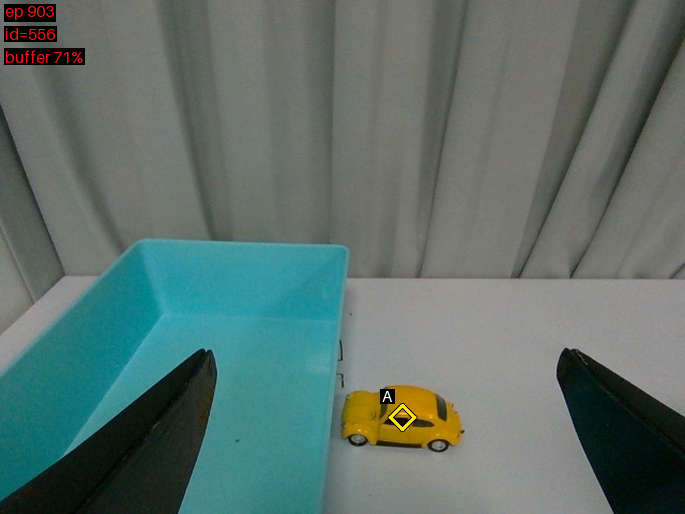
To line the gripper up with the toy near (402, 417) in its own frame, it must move 223 mm down.
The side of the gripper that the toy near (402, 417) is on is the right.
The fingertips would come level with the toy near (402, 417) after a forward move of 169 mm.
